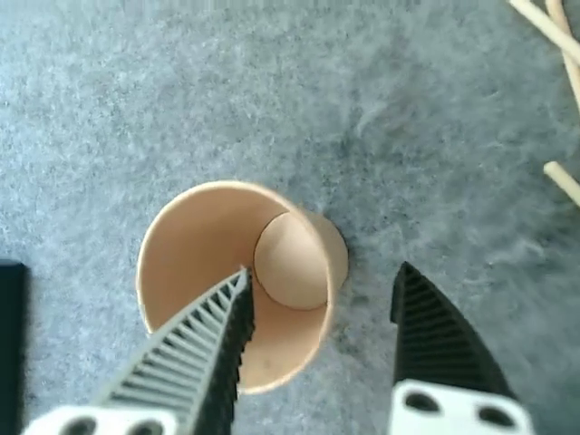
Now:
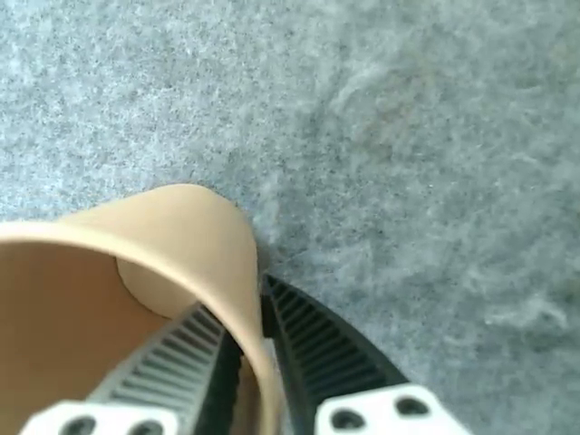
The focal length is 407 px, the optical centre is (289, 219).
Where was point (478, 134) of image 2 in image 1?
[462, 133]
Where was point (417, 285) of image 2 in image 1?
[436, 247]
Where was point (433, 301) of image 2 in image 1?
[451, 256]
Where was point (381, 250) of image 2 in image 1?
[407, 228]
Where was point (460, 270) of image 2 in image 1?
[466, 231]
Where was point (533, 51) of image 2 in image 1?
[490, 68]
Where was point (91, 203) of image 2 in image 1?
hidden
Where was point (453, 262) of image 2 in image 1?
[460, 226]
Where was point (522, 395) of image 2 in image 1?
[528, 312]
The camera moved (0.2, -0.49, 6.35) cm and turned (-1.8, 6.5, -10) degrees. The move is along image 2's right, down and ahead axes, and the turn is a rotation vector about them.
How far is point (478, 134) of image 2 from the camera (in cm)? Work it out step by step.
Same point in image 1: (462, 133)
Lens distortion: small
With the camera's turn undone = (462, 133) rotated by (1.8, -6.5, 10) degrees = (424, 150)
Disparity in x = 424 - 478 = -54 px
Pixels from centre = 424 - 289 = 135 px
Depth = (focal length · move right - pixels from centre · move ahead) / disparity = (407 · 0.2 - 135 · 6.35) / (-54) = (81.4 - 857.25) / (-54) = -775.85 / (-54) = 14.4 cm
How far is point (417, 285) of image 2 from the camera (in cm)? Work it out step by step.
Same point in image 1: (436, 247)
Lens distortion: small
With the camera's turn undone = (436, 247) rotated by (1.8, -6.5, 10) degrees = (380, 254)
Disparity in x = 380 - 417 = -37 px
Pixels from centre = 380 - 289 = 91 px
Depth = (focal length · move right - pixels from centre · move ahead) / disparity = (407 · 0.2 - 91 · 6.35) / (-37) = (81.4 - 577.85) / (-37) = -496.45 / (-37) = 13.4 cm
